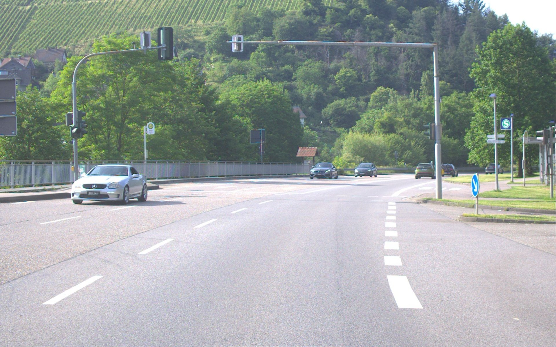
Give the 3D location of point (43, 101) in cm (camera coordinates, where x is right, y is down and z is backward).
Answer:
(-1362, -397, -5794)

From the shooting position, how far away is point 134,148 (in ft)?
224

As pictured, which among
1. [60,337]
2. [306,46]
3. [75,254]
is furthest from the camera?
[306,46]

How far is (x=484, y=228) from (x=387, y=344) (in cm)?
1644

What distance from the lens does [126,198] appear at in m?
31.8

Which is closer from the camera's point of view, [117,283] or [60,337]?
[60,337]

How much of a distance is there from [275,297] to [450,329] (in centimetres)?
247

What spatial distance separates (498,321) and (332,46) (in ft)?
95.0

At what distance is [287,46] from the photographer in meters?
38.0

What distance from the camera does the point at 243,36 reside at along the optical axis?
3845cm

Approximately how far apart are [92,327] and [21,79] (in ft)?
110

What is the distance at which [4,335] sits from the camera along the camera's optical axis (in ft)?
27.6

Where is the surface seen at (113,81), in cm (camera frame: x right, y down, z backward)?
(-1086, -586, -6634)

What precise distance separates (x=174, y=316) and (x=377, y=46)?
29465mm

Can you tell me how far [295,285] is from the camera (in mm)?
12336

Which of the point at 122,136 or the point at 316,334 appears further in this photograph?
the point at 122,136

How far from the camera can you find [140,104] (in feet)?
215

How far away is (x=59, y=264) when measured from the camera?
553 inches

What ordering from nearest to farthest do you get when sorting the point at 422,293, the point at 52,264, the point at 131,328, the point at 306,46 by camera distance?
the point at 131,328 → the point at 422,293 → the point at 52,264 → the point at 306,46

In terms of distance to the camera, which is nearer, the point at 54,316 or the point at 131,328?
the point at 131,328

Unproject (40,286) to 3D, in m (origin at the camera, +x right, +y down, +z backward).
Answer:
(-2.77, 1.36, -11.66)

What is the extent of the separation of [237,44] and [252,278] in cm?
2591

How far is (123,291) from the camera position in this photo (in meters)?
11.5
